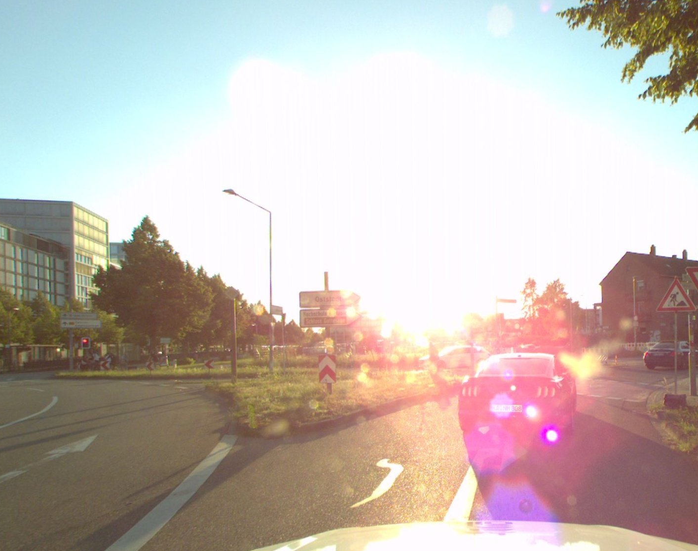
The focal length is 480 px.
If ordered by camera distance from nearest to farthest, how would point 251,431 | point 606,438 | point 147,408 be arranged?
point 606,438 → point 251,431 → point 147,408

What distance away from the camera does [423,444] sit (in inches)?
293

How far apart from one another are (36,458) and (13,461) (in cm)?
27

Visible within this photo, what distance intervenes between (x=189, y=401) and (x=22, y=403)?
520 cm

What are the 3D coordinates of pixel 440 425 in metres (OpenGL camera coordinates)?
(1.80, -2.93, -9.09)

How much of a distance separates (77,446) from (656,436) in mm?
9792

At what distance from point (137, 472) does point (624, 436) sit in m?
7.26

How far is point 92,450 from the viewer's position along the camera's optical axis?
8605 millimetres

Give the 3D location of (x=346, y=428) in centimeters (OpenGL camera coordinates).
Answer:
(-2, -299, -945)

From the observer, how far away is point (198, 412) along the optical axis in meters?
13.8

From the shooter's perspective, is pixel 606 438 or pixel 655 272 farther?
pixel 655 272

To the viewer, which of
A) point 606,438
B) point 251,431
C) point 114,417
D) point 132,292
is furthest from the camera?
point 132,292

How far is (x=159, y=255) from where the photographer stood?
53355 millimetres

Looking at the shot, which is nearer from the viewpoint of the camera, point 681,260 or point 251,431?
point 251,431

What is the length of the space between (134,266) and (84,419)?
151 feet

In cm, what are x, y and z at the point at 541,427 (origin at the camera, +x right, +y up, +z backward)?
(279, -217, -636)

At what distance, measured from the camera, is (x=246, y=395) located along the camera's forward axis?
15.9 meters

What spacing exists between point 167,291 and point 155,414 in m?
41.1

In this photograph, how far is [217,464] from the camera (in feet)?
22.8

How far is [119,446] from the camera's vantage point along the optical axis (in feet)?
29.3

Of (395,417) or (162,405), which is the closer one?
(395,417)

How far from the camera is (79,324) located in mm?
42918

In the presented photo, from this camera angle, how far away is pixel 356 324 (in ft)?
43.4
